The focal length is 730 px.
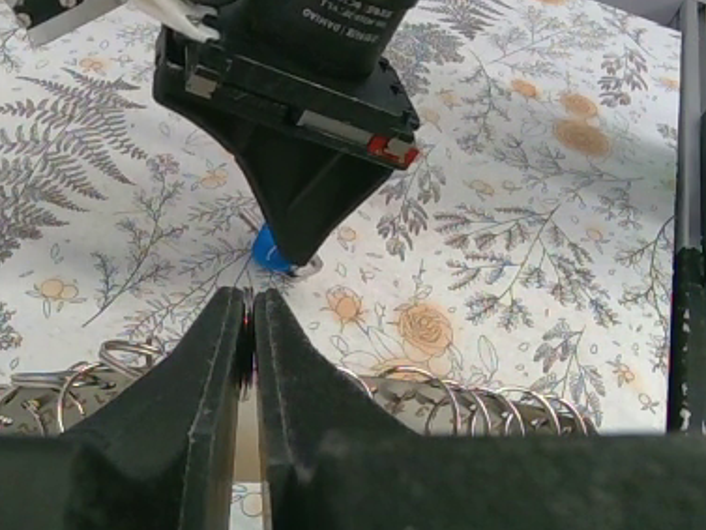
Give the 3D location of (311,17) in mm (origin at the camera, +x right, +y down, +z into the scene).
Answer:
(-14, -84, 241)

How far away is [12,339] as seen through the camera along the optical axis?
0.29m

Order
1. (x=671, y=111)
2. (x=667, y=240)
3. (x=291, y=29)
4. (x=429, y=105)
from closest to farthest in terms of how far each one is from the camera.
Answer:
(x=291, y=29) < (x=667, y=240) < (x=429, y=105) < (x=671, y=111)

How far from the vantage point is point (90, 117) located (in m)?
0.39

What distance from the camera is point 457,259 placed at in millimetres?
388

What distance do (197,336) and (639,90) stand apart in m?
0.53

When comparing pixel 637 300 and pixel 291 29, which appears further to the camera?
pixel 637 300

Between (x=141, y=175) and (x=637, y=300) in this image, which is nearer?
(x=141, y=175)

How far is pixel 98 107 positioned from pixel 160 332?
15.9cm

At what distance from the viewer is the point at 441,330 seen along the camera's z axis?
0.35m

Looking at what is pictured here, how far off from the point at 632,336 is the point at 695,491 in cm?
36.9

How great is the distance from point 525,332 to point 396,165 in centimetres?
12.8

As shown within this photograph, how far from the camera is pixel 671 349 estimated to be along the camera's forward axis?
390 mm

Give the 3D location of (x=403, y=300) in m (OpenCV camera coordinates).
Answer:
(0.023, 0.016, 0.358)

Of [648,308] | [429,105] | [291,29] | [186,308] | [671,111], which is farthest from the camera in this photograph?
[671,111]

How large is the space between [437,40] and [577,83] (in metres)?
0.11

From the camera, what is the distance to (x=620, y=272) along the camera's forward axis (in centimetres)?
41.4

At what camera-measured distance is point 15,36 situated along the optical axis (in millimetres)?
422

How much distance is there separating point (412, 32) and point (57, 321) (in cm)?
35.7

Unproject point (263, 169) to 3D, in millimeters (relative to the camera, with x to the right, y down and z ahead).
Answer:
(-36, -38, 286)

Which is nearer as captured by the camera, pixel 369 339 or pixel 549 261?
pixel 369 339

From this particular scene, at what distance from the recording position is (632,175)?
0.48 meters

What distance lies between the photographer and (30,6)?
21.8 cm
